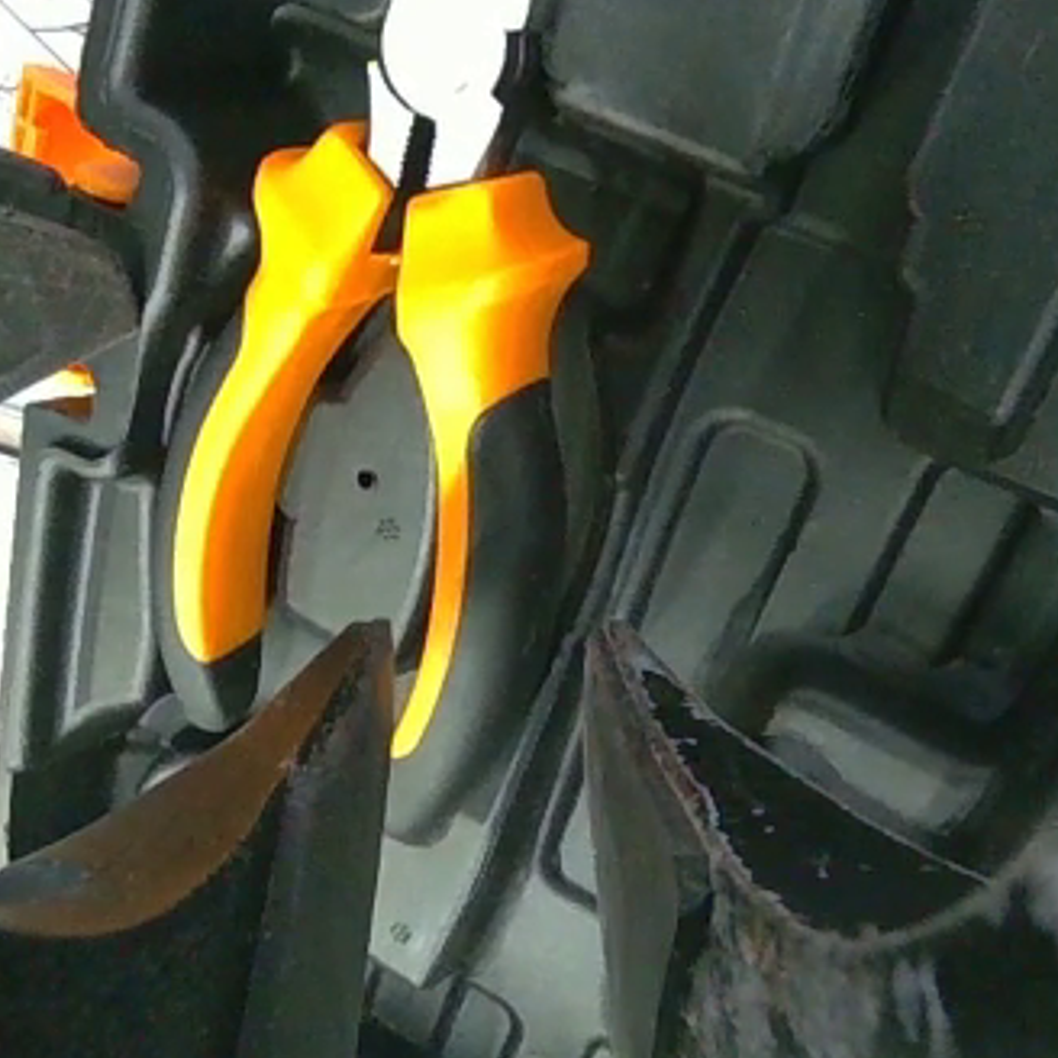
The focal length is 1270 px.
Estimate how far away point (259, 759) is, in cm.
9.9
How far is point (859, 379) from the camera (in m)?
0.155
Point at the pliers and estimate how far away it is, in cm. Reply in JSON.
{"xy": [404, 208], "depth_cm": 14.9}
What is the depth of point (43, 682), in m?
0.198
